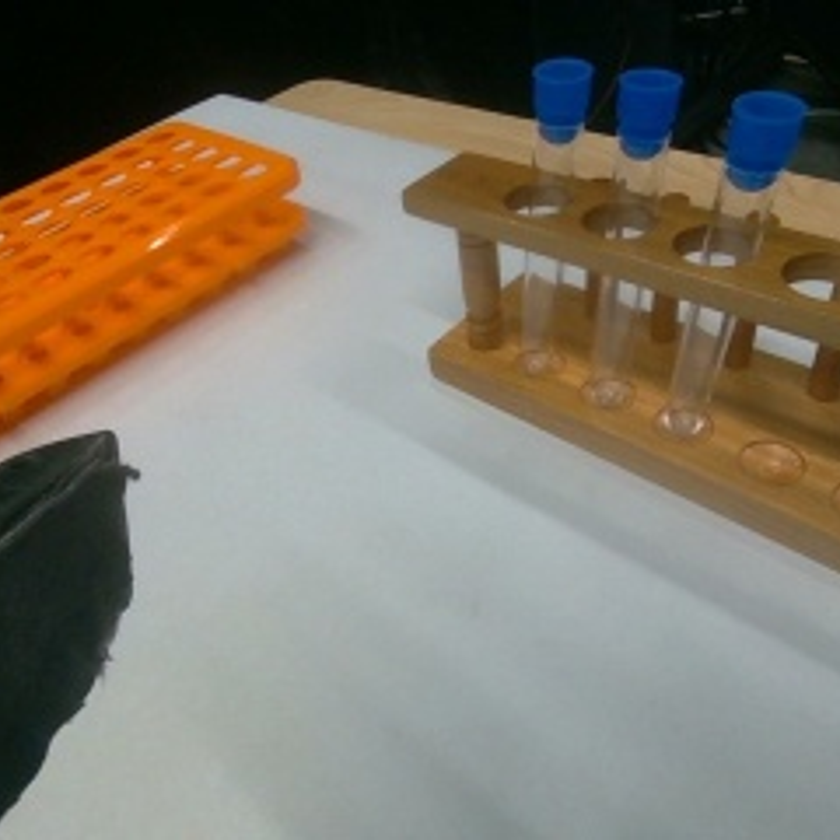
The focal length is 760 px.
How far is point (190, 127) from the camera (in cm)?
43.8
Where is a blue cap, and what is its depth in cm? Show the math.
Location: (561, 75)
Opposite edges: (563, 61), (563, 141)
Size in the image = 141 − 61 = 80 px
Physical size ≈ 2.2 cm
Depth = focal length × physical size / size in the image = 760 × 2.2 / 80 = 20.9 cm
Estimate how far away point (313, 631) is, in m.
0.238
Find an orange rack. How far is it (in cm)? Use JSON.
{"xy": [15, 295], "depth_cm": 32.8}
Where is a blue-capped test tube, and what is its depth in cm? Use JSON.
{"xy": [768, 113], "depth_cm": 17.9}
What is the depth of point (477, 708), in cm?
21.2
